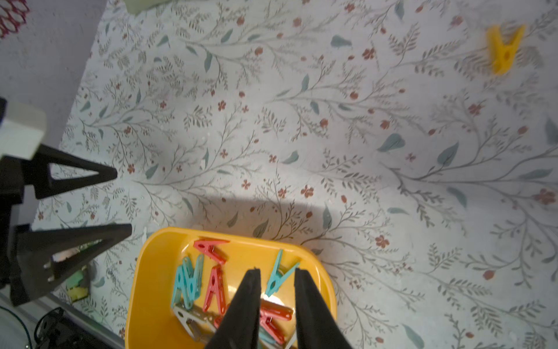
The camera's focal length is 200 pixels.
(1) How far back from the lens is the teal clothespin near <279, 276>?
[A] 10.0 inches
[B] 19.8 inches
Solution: A
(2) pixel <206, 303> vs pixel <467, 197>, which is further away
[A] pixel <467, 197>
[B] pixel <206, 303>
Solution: B
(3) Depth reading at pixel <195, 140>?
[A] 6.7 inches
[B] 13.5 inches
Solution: B
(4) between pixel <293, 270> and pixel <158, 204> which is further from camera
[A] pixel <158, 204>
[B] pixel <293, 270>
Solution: A
